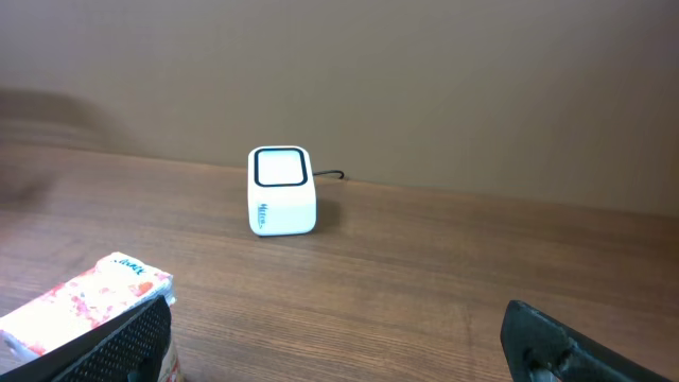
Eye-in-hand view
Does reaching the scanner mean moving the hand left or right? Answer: left
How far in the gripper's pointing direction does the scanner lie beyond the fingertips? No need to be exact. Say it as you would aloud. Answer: three hundred thirty-nine millimetres
